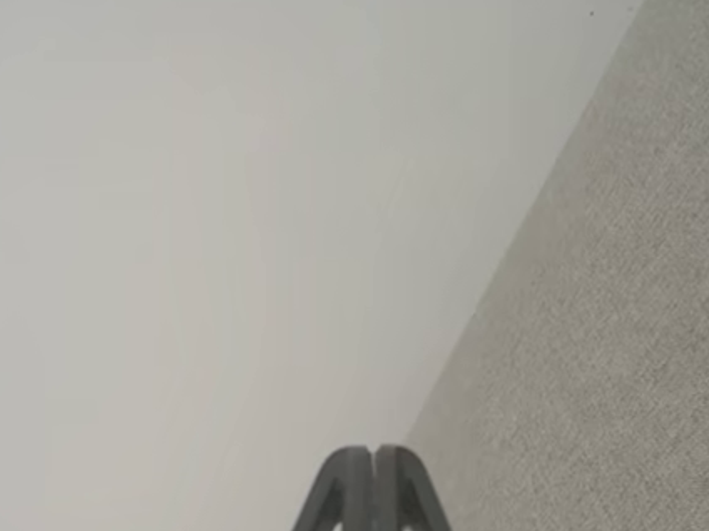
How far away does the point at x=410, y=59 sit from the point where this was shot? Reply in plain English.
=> Around 0.578 m.
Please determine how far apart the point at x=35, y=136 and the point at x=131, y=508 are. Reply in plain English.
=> ~0.293 m
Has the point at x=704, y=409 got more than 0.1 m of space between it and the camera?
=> Yep
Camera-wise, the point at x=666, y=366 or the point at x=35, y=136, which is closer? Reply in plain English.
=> That would be the point at x=666, y=366.
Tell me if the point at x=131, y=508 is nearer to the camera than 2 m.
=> Yep
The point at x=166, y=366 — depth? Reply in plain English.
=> It's roughly 0.613 m from the lens.
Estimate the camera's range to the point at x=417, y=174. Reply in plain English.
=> Close to 0.614 m.
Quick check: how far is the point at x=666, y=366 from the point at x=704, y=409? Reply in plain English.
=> Around 0.024 m.
